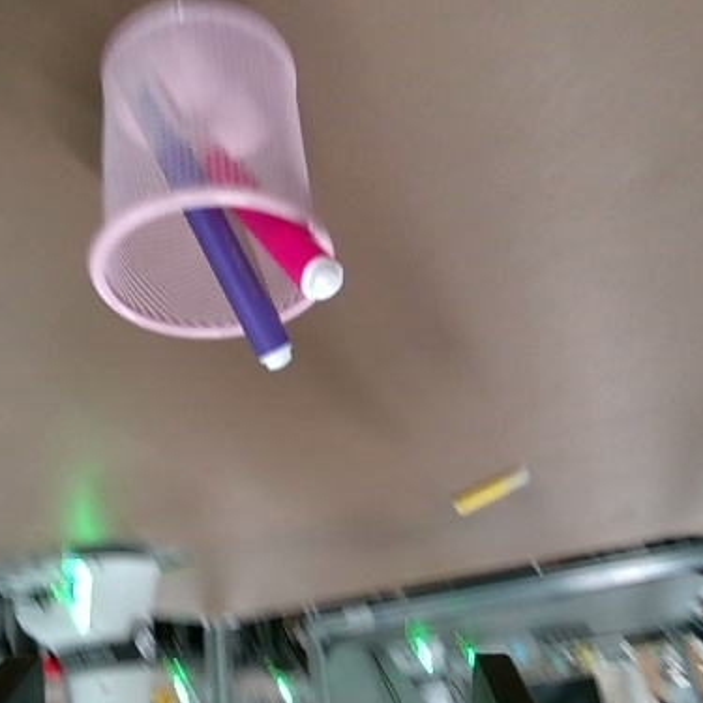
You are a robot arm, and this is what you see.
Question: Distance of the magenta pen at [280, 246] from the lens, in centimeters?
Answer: 25.2 centimeters.

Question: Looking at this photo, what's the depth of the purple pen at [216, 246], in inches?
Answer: 10.1 inches.

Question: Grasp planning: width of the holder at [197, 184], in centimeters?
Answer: 7.3 centimeters.

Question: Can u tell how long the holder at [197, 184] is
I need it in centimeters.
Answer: 13.1 centimeters.

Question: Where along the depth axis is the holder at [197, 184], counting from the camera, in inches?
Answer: 9.0 inches.

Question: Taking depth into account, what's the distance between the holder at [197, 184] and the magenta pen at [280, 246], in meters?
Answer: 0.037 meters.

